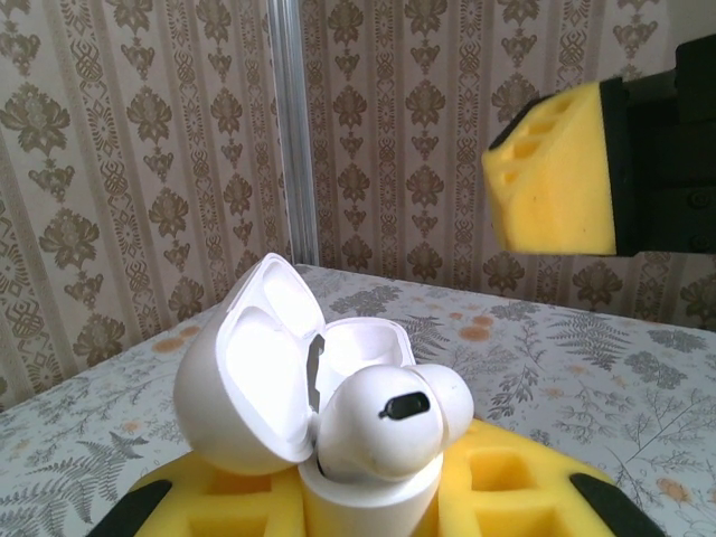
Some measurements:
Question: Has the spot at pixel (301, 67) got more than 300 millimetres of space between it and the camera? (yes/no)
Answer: Yes.

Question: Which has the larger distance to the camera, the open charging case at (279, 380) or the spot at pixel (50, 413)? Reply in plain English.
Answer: Between the spot at pixel (50, 413) and the open charging case at (279, 380), the one that lies farther from the camera is the spot at pixel (50, 413).

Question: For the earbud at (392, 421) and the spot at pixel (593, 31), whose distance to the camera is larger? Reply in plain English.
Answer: Of the two, the earbud at (392, 421) and the spot at pixel (593, 31), the farther is the spot at pixel (593, 31).

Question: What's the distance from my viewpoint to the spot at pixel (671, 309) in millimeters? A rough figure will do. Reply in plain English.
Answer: From where the picture was taken, the spot at pixel (671, 309) is about 624 millimetres away.

